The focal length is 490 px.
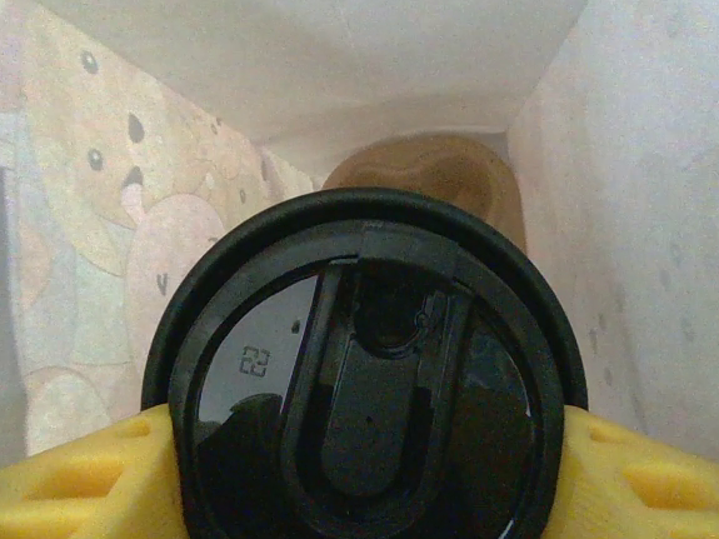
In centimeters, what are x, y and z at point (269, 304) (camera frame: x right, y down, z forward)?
(-1.5, 0.6, 8.2)

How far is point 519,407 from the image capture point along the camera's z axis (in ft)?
0.258

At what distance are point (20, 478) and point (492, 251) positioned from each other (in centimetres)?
7.8

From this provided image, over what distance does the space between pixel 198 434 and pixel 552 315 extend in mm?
62

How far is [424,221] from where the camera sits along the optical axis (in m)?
0.085

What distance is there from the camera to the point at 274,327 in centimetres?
8.1

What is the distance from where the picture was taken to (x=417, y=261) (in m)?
0.077

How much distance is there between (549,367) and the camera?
0.258ft

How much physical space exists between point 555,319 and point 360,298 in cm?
3.4

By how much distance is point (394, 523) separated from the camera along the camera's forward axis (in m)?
0.075

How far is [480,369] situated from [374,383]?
0.017 m

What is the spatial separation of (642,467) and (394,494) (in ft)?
0.119

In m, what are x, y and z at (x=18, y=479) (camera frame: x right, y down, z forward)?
(-0.046, 0.028, 0.066)

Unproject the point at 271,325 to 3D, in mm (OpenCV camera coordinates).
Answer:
(-14, 9, 81)

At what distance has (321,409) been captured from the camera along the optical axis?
7.8cm

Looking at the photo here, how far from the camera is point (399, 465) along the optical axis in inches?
2.98

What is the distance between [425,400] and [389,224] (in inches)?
1.14

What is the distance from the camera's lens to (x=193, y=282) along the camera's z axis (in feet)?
0.278
